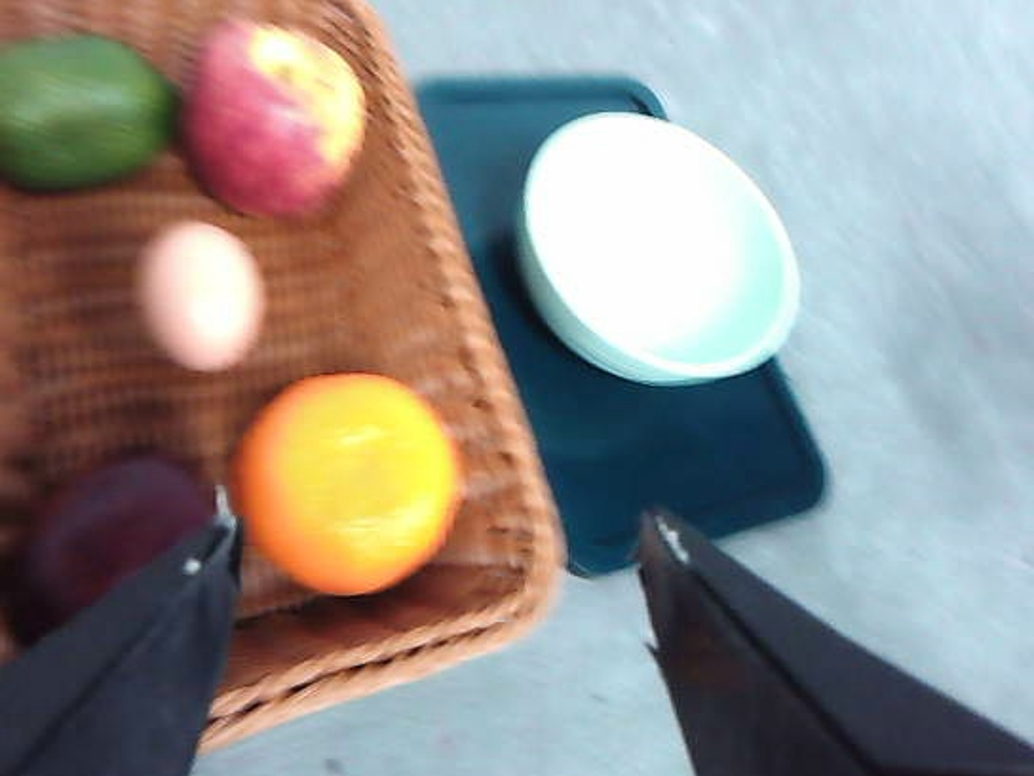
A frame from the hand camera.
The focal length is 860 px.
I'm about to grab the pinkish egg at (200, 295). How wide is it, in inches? 1.9
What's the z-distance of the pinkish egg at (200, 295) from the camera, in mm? 321
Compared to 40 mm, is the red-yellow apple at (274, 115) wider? Yes.
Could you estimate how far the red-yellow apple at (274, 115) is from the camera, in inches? 13.0
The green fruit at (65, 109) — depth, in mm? 320
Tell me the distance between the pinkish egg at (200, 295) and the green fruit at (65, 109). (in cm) 8.4
